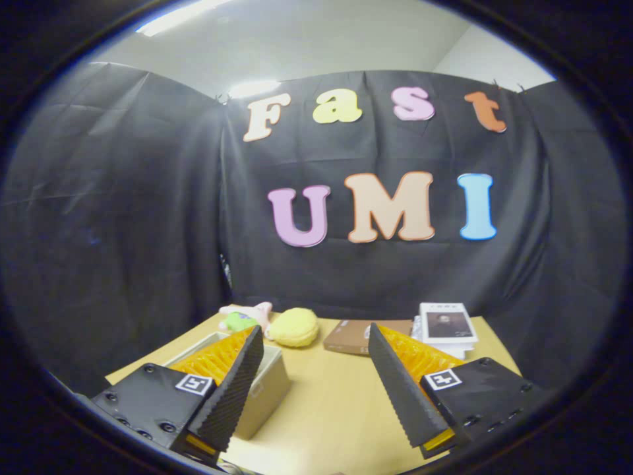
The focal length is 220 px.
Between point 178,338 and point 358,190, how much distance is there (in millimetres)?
1044

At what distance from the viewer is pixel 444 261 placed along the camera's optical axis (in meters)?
0.79

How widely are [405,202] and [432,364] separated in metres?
0.83

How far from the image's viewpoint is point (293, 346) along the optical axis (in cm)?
63.2

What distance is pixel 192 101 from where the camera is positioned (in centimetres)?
79.7

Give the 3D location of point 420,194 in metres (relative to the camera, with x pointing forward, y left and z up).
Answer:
(0.792, -0.419, 0.201)

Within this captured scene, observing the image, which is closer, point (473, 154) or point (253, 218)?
point (473, 154)

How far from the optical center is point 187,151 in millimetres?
846

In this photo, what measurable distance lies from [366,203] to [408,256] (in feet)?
1.02

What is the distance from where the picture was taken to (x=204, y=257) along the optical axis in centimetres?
97.4

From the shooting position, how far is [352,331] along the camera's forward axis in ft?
2.12

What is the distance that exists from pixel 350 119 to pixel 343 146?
0.534ft

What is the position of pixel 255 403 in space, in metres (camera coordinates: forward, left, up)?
(0.279, 0.118, -0.359)

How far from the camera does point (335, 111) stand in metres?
0.86

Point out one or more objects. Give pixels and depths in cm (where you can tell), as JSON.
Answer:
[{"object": "brown book", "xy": [349, 336], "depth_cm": 61.7}, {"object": "pink-and-green plush toy", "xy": [245, 318], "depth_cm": 67.6}, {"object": "storage box", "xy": [262, 388], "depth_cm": 31.1}, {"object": "yellow plush toy", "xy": [294, 327], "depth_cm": 62.7}, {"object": "pale wooden table", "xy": [325, 408]}]

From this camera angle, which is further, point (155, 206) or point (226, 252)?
point (226, 252)

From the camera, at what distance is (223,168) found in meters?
1.07

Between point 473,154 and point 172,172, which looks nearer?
point 473,154
